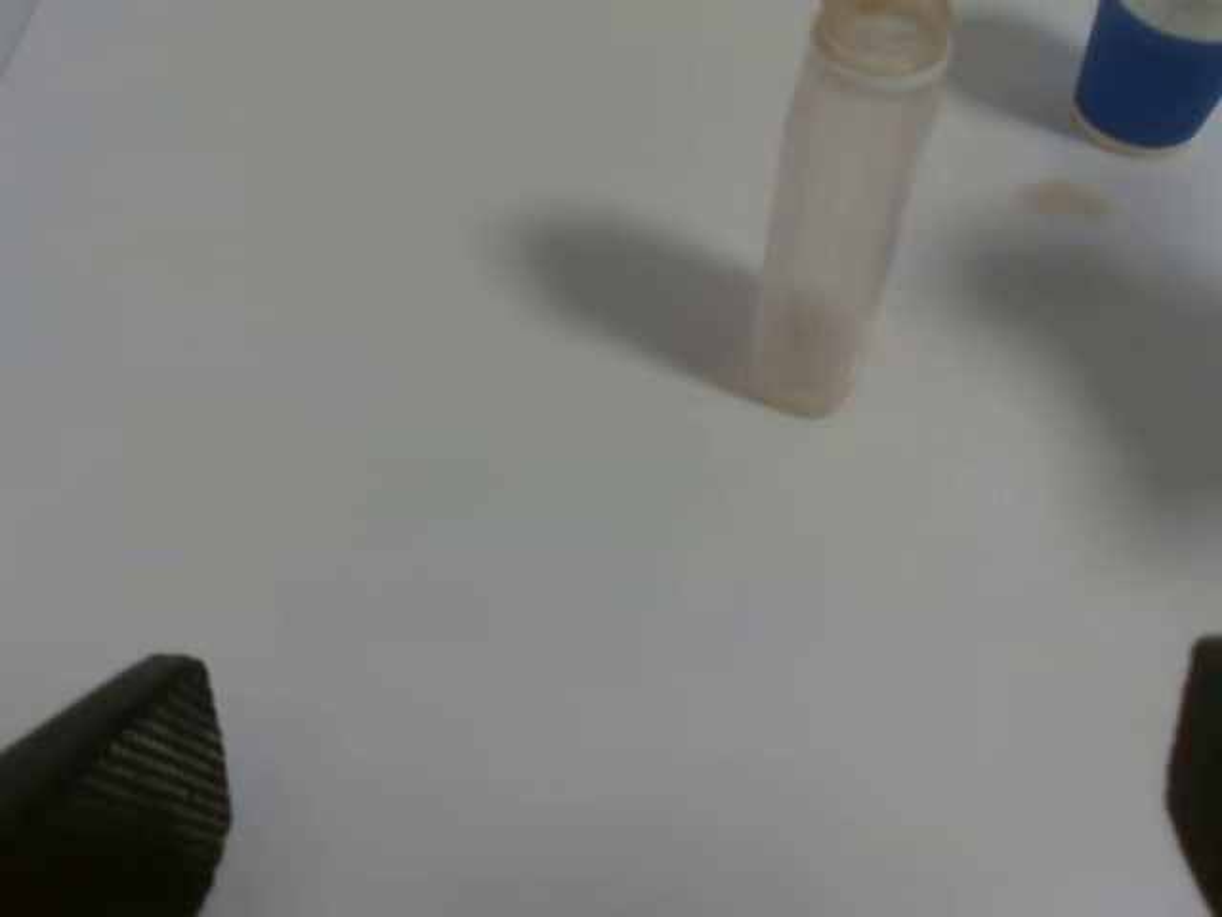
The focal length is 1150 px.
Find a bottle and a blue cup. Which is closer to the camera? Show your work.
Bottle: pixel (867, 96), depth: about 34.3 cm
Blue cup: pixel (1152, 67), depth: about 51.0 cm
Compare the depths: 34.3 < 51.0
Answer: bottle
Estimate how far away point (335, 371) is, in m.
0.444
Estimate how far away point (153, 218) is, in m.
0.493
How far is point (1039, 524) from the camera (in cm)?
41.9
